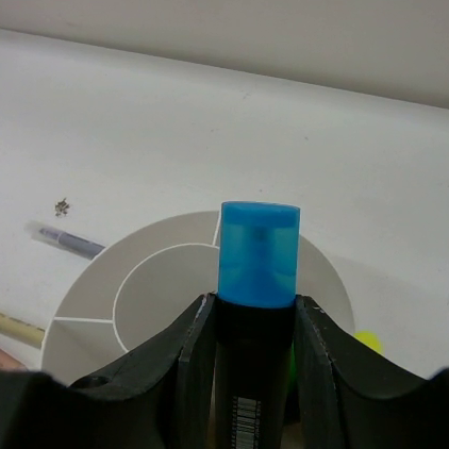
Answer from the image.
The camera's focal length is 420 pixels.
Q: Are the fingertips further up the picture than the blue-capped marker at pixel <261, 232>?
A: No.
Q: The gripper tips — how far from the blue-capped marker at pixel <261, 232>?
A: Approximately 0.033 meters.
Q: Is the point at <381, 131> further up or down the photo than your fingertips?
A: Up.
